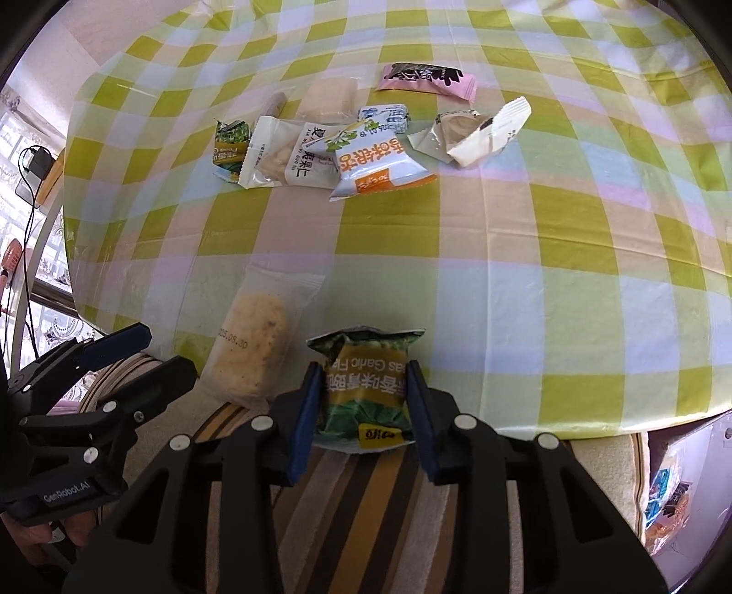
how far away is the table at (549, 274) from the camera in this shot
A) 29 centimetres
B) 43 centimetres
C) 13 centimetres
D) 19 centimetres
C) 13 centimetres
Please tell me the depth of point (516, 302) as seen from the camera.
A) 62 centimetres
B) 13 centimetres
C) 37 centimetres
D) 22 centimetres
B) 13 centimetres
From the camera, how far is point (306, 311)?
A) 15 centimetres
B) 26 centimetres
C) 9 centimetres
A) 15 centimetres
How far from the camera would you say point (450, 272) is?
A) 14 centimetres
B) 45 centimetres
C) 25 centimetres
A) 14 centimetres
Of point (368, 273) and point (285, 453), is the latter farther from the camera?
A) No
B) Yes
A) No
Could you estimate how far point (173, 375) is from the camera?
A) 10 centimetres
B) 6 centimetres
C) 19 centimetres
A) 10 centimetres
